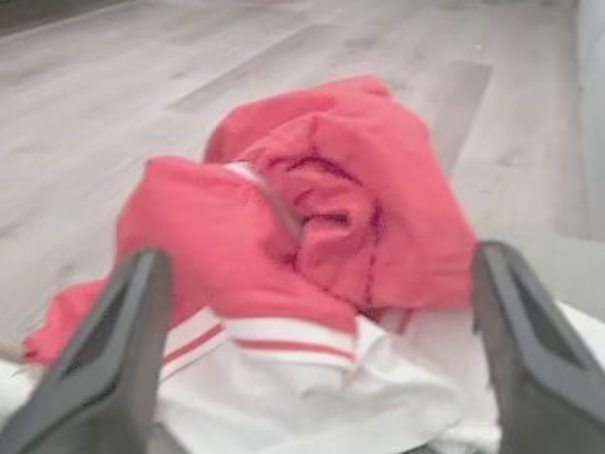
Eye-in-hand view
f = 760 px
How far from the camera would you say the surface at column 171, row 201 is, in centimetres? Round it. 32 centimetres
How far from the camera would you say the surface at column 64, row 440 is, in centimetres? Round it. 7 centimetres
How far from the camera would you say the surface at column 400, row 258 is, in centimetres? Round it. 31 centimetres
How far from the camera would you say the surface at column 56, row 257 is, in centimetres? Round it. 120 centimetres
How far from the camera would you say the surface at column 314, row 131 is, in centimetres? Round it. 33 centimetres
